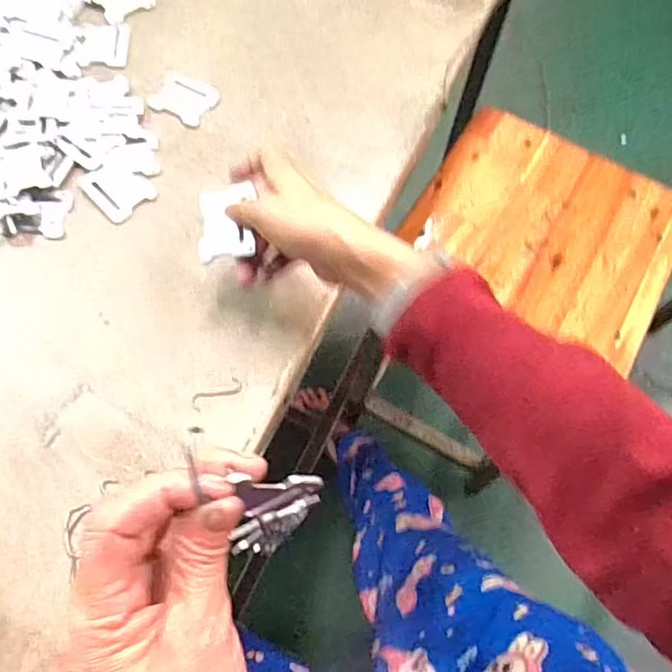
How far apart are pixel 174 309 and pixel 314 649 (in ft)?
2.612

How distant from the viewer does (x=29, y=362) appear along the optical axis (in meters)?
0.437

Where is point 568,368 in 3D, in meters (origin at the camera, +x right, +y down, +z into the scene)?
(0.115, 0.016, 0.289)

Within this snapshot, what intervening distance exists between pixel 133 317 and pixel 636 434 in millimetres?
353

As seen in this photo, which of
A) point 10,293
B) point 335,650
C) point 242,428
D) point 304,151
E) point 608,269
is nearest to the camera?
point 242,428

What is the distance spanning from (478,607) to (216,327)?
0.331m

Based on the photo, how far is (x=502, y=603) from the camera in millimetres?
490

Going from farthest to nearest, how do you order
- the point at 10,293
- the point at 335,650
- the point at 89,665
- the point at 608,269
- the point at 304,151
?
the point at 335,650, the point at 608,269, the point at 304,151, the point at 10,293, the point at 89,665

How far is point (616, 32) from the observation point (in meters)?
1.533

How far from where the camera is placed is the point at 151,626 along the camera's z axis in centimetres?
19.8

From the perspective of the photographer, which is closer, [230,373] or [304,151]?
[230,373]

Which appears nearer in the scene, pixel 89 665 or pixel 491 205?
pixel 89 665

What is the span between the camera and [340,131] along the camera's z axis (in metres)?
0.523

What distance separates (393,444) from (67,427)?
736 millimetres

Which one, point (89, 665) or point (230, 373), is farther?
point (230, 373)

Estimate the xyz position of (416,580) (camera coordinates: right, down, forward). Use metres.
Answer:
(0.084, 0.254, 0.607)

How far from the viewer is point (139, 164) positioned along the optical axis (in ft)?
1.651

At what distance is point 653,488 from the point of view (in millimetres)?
264

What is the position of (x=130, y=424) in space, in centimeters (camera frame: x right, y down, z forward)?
(-14.8, 6.4, 42.2)

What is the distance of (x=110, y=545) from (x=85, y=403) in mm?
262

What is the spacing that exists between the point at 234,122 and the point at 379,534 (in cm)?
51.6

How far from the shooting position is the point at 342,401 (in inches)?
43.18

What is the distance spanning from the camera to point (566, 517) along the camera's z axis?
29.5 centimetres
